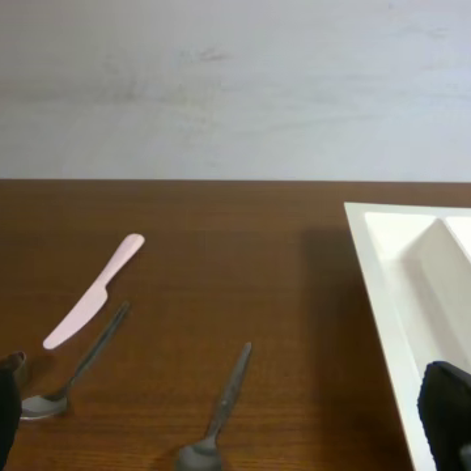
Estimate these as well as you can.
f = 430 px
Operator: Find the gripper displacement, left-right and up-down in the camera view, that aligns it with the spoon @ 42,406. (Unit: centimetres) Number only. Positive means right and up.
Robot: (-11.9, -15.1)
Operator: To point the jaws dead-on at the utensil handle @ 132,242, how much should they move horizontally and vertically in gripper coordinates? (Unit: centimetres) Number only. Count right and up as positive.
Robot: (-9.7, -13.5)
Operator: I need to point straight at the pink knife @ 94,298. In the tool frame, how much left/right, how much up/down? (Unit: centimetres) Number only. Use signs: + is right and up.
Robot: (-11.5, -14.6)
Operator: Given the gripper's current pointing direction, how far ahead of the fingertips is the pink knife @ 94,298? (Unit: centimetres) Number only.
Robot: 24.6
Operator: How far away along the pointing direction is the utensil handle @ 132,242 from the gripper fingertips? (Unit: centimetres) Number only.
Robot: 33.8
